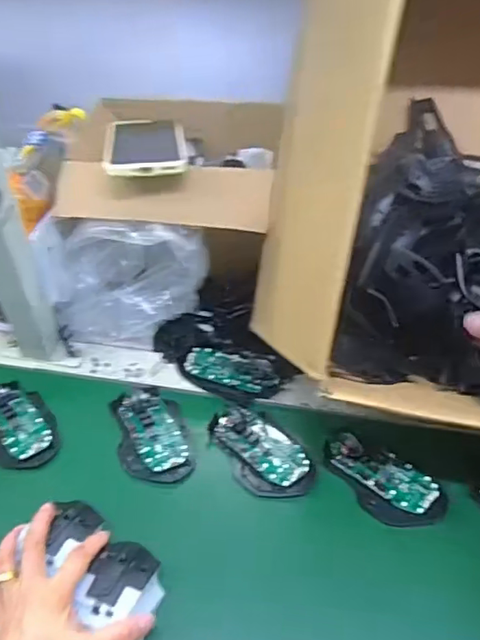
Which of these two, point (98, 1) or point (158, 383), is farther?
point (98, 1)

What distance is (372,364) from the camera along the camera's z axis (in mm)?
509

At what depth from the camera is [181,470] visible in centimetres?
49.8

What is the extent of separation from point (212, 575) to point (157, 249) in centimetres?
32.8

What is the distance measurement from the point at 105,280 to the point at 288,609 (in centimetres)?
39.1

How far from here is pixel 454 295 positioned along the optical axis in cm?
51.5

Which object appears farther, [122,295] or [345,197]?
[122,295]

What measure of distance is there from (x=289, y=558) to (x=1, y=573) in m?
0.24

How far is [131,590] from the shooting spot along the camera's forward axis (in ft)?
1.23

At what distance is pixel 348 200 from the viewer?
406 millimetres

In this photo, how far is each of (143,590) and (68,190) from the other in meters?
0.41

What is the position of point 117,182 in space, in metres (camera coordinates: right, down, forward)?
(-0.125, -0.129, 0.550)

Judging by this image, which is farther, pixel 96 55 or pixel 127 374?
pixel 96 55

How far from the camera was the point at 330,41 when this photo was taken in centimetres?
47.4

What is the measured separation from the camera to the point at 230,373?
0.58 metres

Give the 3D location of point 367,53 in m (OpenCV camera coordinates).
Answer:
(0.078, -0.167, 0.412)

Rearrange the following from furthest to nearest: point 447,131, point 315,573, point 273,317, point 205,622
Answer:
point 447,131 → point 273,317 → point 315,573 → point 205,622

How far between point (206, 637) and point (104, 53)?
26.14 inches

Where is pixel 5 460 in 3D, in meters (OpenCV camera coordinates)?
(-0.233, 0.139, 0.480)

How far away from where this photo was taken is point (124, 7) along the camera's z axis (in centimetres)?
69.3

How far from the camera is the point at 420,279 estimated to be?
1.708 ft

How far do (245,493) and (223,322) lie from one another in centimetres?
22.5

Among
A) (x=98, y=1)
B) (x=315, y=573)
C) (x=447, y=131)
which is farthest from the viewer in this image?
(x=98, y=1)
